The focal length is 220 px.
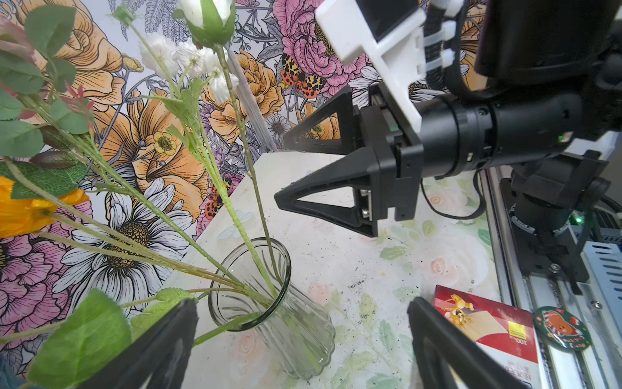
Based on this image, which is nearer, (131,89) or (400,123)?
(400,123)

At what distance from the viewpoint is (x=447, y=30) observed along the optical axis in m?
0.124

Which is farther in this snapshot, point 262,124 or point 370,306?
point 262,124

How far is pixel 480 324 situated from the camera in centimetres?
28.5

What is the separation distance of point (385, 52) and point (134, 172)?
622mm

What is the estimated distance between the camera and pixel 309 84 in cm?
71.7

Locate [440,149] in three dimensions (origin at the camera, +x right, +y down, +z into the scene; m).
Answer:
(0.097, -0.025, 0.154)

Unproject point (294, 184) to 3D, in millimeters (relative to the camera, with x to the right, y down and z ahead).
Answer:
(-6, -2, 161)

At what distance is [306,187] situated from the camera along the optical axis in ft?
0.508

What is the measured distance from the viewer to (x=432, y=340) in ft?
0.267

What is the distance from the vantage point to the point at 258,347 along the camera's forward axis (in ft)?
1.296

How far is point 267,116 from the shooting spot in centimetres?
87.5

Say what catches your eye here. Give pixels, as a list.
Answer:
- vented power-supply case [606, 266]

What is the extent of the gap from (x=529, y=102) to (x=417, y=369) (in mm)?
333

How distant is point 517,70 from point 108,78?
2.267ft

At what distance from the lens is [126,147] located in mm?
522

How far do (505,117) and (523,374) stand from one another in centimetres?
28.0
